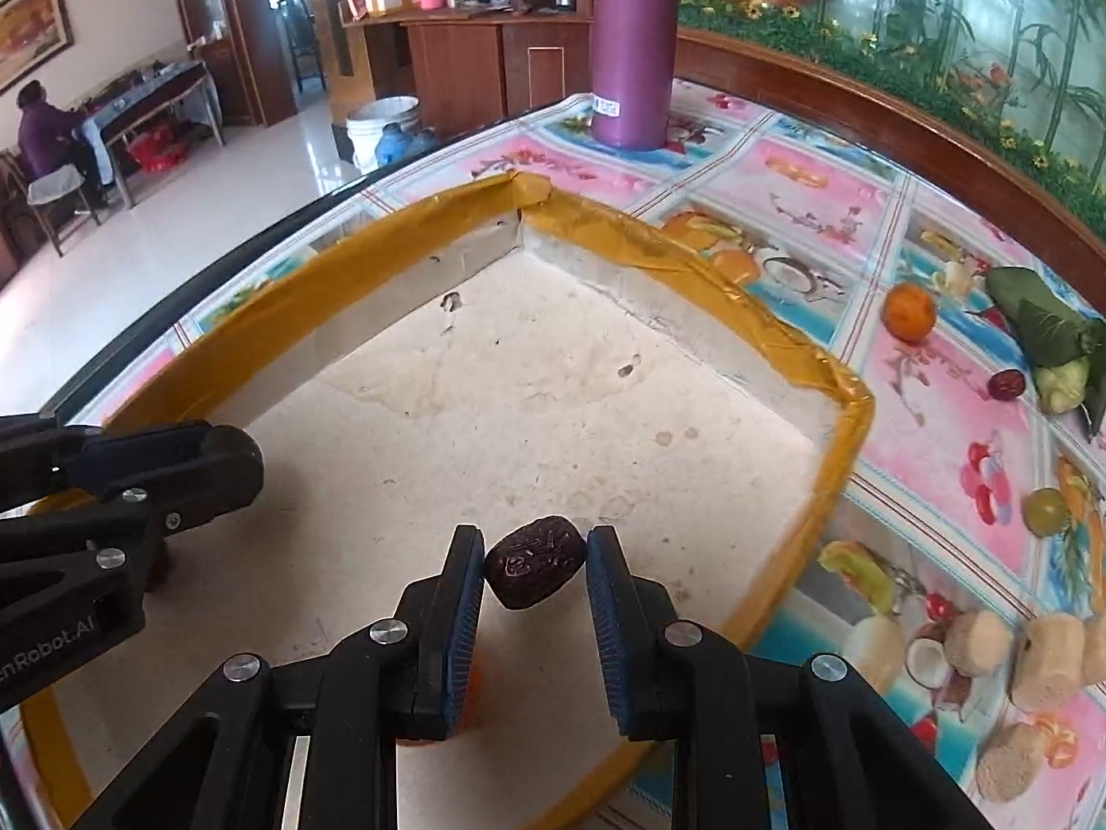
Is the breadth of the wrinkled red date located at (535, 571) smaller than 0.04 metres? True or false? true
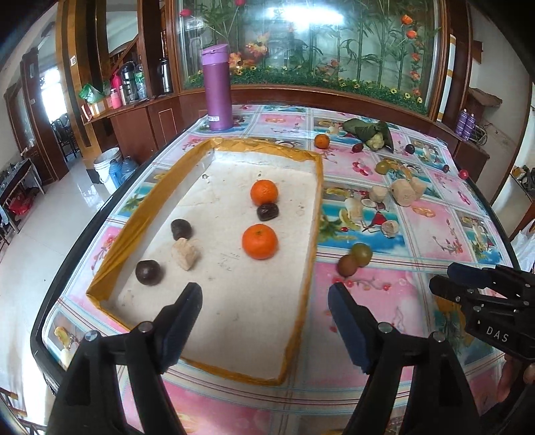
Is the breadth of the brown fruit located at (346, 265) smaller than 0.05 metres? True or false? true
